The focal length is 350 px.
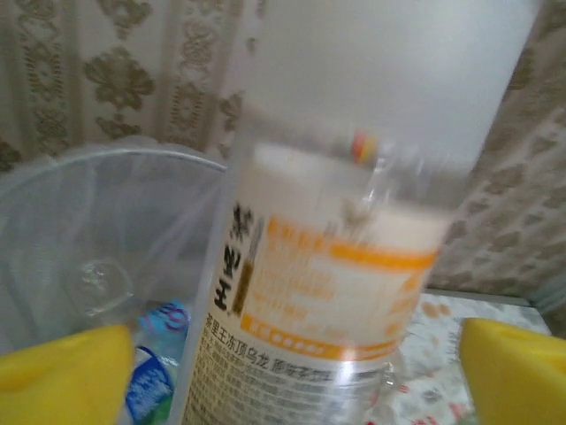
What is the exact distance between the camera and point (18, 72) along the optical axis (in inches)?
13.60

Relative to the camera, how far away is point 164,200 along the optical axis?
36.1 centimetres

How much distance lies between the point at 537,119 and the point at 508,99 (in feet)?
0.23

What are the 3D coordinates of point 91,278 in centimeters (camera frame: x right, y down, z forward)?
(-20.7, 6.9, 36.3)

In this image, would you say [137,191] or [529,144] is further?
[529,144]

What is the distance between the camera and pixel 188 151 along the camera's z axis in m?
0.34

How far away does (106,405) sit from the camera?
0.08 metres

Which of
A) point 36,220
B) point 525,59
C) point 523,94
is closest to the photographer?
point 36,220

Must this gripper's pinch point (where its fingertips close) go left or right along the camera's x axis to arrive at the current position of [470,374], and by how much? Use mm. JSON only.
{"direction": "right", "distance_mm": 46}

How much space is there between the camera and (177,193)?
0.36 meters

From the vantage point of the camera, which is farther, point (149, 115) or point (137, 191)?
point (149, 115)

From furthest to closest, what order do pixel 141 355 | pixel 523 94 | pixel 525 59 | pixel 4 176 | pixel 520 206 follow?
pixel 520 206 > pixel 523 94 > pixel 525 59 > pixel 141 355 > pixel 4 176

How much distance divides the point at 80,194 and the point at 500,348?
1.070 ft

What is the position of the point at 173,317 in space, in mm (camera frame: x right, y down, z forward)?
(-124, 115, 378)

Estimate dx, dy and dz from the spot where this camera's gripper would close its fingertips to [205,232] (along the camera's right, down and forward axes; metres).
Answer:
(-0.091, -0.013, 0.290)

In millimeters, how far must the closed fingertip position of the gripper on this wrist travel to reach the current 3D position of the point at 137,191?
297

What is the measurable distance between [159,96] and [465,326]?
1.252 ft

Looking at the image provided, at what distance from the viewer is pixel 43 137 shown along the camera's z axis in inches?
15.80

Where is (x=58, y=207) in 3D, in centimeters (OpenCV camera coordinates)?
(-19.3, -0.5, 29.0)

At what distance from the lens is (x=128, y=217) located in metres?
0.36

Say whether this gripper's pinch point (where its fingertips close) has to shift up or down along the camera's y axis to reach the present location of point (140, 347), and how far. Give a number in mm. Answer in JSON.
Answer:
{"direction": "down", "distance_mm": 93}

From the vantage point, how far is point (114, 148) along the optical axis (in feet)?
1.01

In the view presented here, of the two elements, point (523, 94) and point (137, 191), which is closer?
point (137, 191)

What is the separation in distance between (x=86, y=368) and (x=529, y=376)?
0.09 meters

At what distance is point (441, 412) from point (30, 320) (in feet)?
1.83

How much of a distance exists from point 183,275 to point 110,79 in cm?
23.4

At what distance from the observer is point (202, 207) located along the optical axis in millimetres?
368
